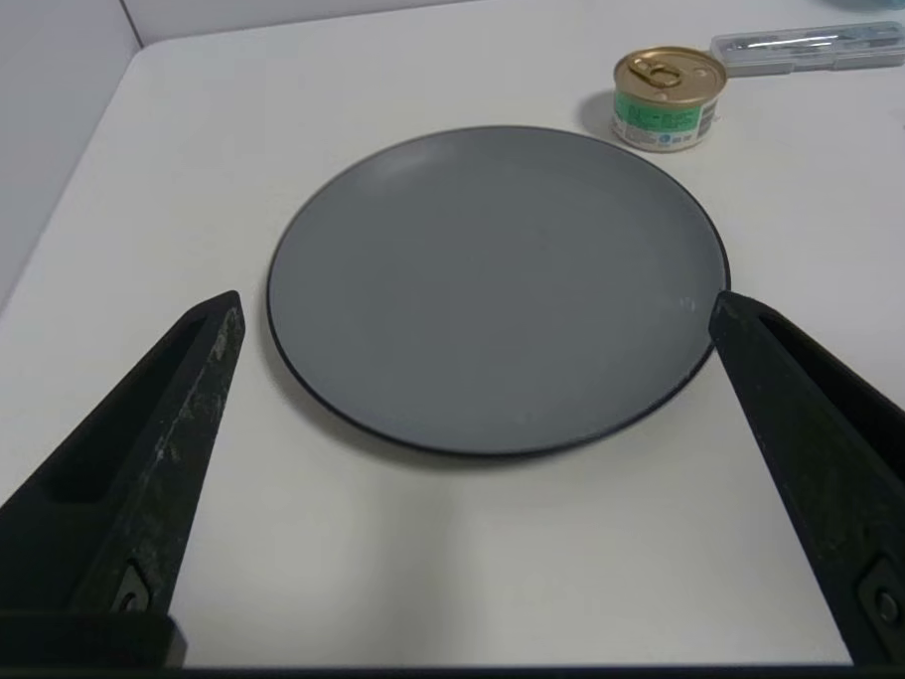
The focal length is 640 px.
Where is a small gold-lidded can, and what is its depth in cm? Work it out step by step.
Location: (669, 98)
Endpoints: (614, 99), (717, 99)
Span in pixels = 717 − 614 = 103 px
Actual span ≈ 5.7 cm
Depth = focal length × actual span ÷ span in pixels = 640 × 5.7 ÷ 103 = 35.4 cm
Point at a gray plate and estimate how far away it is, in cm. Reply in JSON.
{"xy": [498, 287], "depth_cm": 32.7}
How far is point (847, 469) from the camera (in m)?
0.082
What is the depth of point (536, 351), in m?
0.300
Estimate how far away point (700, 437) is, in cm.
27.2
